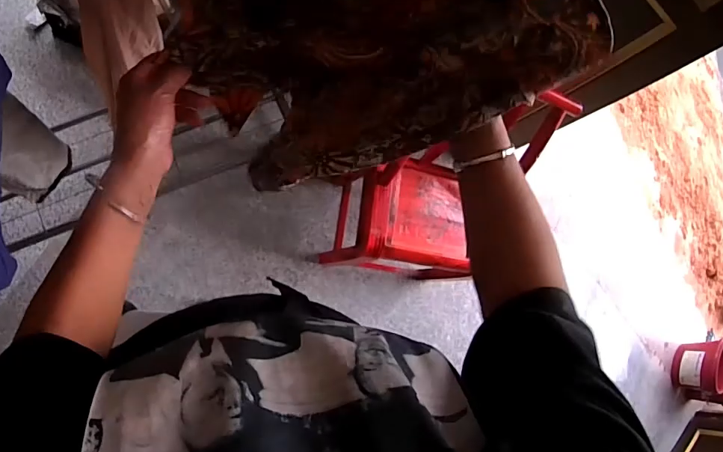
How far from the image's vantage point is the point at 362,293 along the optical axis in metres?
1.498

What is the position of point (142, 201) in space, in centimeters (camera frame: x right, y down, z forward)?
(-17.9, -1.9, 34.6)

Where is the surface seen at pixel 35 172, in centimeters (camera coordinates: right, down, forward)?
(-55.2, -8.7, 64.0)

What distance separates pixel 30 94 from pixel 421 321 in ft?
5.001

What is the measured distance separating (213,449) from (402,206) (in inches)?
41.66

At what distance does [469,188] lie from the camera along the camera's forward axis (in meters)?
0.430

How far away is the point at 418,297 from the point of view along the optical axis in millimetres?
1604

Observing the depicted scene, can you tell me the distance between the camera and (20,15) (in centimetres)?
116.8

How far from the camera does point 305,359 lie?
0.278 metres

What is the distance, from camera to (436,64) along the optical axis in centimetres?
35.0

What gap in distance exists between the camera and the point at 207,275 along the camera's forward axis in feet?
4.361

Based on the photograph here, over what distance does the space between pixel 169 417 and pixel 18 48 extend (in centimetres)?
156.5

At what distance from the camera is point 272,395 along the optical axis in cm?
24.7

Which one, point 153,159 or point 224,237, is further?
point 224,237

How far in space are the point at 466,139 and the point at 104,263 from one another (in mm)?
337

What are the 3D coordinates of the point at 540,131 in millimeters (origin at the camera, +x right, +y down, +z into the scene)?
(467, -225, 1097)

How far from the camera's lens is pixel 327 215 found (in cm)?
150.3

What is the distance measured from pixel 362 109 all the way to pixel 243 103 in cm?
12.3

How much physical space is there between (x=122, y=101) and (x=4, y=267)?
0.585ft
